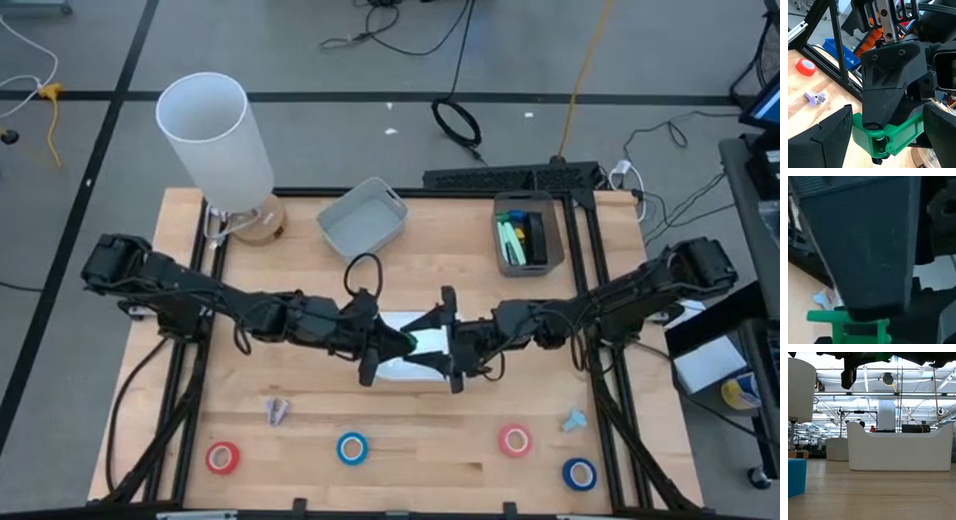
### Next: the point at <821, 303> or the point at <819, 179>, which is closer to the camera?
Closer: the point at <819, 179>

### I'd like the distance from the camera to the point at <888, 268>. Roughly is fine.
Estimated at 4 inches.

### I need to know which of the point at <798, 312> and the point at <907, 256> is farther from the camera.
It would be the point at <798, 312>.

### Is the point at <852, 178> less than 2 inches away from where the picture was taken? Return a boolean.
false

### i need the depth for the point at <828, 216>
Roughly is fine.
It's about 4 inches away.

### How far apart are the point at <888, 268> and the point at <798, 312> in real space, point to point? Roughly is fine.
Best guess: 16 inches.

